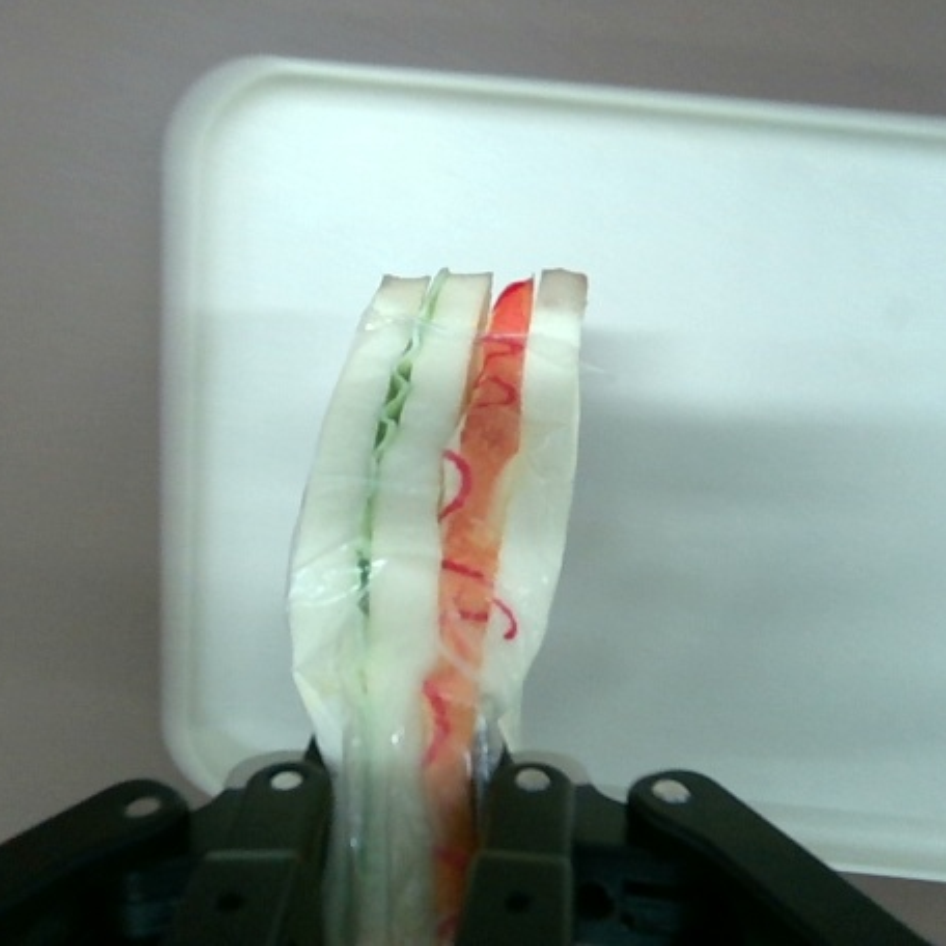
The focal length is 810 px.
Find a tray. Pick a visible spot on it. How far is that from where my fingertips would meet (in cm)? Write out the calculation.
Where the fingertips would meet: at (416, 716), depth ≈ 16.3 cm
Tray: at (847, 592), depth ≈ 28.9 cm
Forward = object depth - fingertip depth = 28.9 - 16.3 = 12.6 cm
Right of the fingertips ≈ 14.6 cm
Down from the fingertips ≈ -0.4 cm
Distance = √(forward² + right² + down²) = √(12.6² + 14.6² + (-0.4)²) = 19.3 cm
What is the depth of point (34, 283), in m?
0.28
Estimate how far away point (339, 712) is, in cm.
12.8
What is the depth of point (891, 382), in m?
0.27
